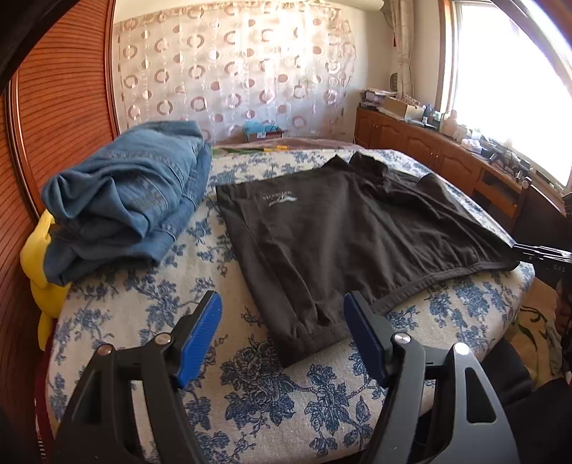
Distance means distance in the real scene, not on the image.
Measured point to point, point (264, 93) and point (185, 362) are two thousand one hundred fifty-seven millimetres apart.
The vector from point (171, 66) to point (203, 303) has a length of two thousand one hundred fifty-seven millimetres.
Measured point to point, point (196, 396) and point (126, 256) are one hundred thirty-three millimetres apart.
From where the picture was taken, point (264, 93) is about one thousand seven hundred eighteen millimetres away.
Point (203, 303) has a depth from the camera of one hundred two millimetres.
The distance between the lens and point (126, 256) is one hundred sixty-two millimetres.
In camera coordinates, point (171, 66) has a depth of one thousand two hundred ninety millimetres.
